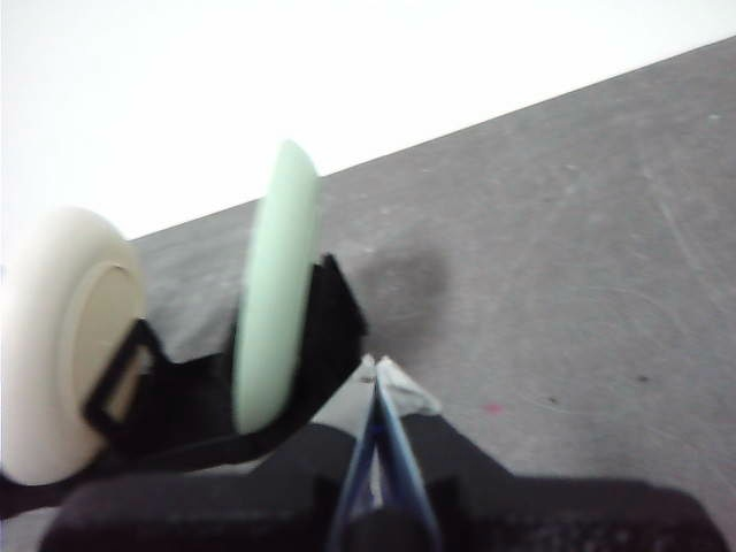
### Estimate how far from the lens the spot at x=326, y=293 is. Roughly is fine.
359 mm.

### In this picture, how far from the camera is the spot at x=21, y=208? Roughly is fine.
837 mm.

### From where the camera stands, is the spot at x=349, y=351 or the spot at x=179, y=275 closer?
The spot at x=349, y=351, I think.

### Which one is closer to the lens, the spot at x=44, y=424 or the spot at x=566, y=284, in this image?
Should be the spot at x=44, y=424.

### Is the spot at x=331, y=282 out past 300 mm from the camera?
yes

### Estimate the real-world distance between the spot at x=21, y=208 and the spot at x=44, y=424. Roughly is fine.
Straight line: 666 mm.

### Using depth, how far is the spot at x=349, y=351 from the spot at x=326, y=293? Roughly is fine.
It's about 53 mm.

